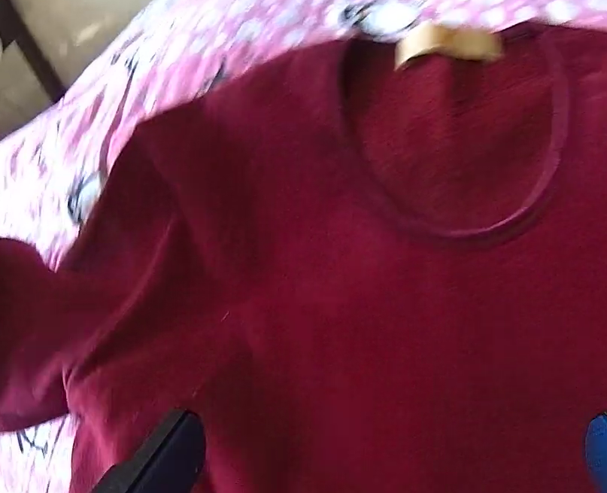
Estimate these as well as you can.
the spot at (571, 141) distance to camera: 15.0 cm
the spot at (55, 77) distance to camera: 157.7 cm
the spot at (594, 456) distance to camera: 8.7 cm
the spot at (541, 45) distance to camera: 17.0 cm
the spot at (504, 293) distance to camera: 14.5 cm
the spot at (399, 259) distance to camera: 17.4 cm
